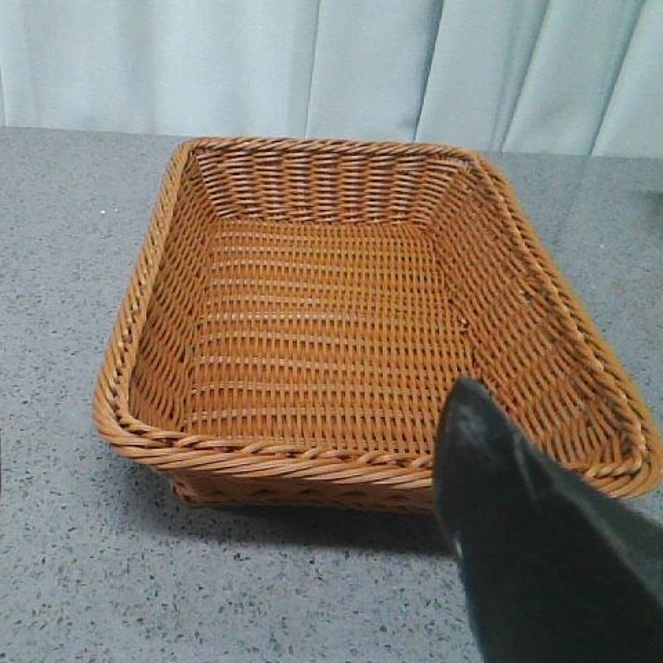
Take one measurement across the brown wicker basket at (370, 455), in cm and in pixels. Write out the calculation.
Real size ~ 24.1 cm
Edges: (118, 316), (598, 333)
Apparent size = sqrt((598 - 118)**2 + (333 - 316)**2) = 480 px
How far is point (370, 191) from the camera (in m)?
0.540
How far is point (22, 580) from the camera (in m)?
0.292
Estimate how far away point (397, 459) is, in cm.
26.9
